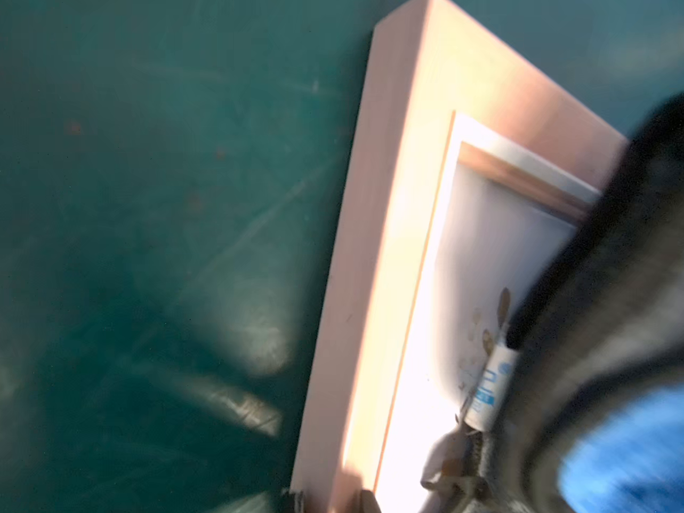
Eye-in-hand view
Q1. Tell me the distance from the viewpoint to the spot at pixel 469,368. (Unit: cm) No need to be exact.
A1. 11 cm

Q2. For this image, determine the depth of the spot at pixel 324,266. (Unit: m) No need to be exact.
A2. 0.09 m

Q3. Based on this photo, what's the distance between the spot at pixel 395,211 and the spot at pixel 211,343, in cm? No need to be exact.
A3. 5 cm

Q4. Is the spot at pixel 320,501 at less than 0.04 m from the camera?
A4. no

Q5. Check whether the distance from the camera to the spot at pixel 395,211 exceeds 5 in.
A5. no

